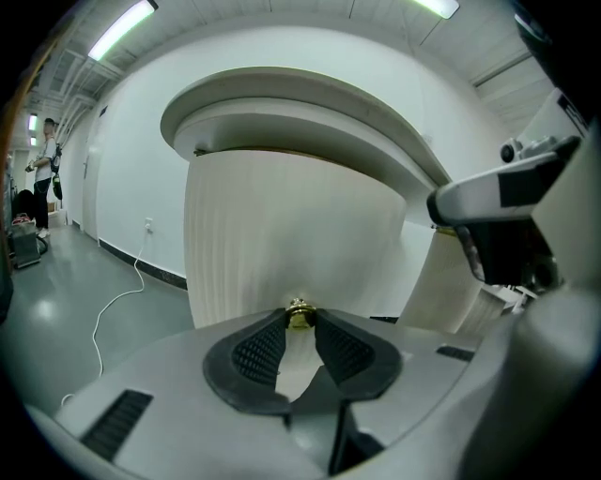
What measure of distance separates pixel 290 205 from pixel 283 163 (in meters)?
0.03

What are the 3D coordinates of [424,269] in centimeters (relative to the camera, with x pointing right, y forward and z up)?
(51.0, 46.5, -12.1)

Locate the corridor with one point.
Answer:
(66,240)

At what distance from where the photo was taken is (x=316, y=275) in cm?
11.6

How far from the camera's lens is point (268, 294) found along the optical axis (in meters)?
0.12

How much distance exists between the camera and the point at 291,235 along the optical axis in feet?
0.35

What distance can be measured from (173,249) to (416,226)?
157.5cm

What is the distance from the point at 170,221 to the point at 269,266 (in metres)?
1.07

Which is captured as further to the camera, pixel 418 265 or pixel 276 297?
pixel 418 265

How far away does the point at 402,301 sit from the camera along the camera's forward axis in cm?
78.6

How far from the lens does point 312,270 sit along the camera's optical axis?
0.377 ft

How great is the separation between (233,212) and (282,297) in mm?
82

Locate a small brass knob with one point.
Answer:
(300, 312)

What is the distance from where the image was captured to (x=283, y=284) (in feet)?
0.38

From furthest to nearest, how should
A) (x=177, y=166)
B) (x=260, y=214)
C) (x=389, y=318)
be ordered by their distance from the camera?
(x=389, y=318) → (x=177, y=166) → (x=260, y=214)

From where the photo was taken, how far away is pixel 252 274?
0.11 m

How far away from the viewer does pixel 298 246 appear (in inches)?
4.33

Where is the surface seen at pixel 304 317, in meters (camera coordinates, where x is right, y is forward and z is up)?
(0.003, 0.103, -0.061)

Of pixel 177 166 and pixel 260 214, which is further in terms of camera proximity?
pixel 177 166
